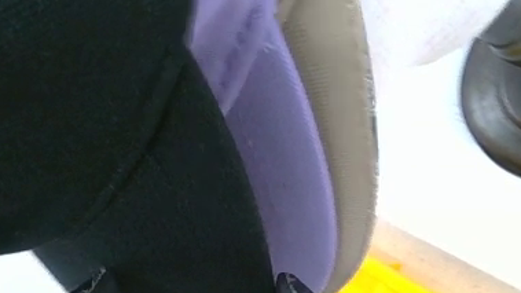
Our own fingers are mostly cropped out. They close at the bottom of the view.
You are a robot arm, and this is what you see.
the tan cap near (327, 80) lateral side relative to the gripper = Right
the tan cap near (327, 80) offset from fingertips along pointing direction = 0.5 inches
